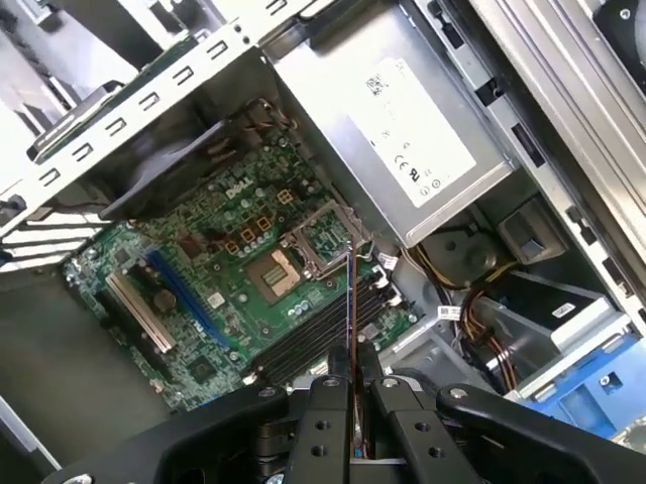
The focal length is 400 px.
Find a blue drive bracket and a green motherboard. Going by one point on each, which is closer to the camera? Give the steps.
Blue drive bracket: pixel (600, 397), depth ≈ 22.6 cm
Green motherboard: pixel (234, 269), depth ≈ 37.0 cm
Comparison: 22.6 < 37.0
Answer: blue drive bracket
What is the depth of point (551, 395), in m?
0.230
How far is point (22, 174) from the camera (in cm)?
37.5
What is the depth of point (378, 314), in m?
0.375
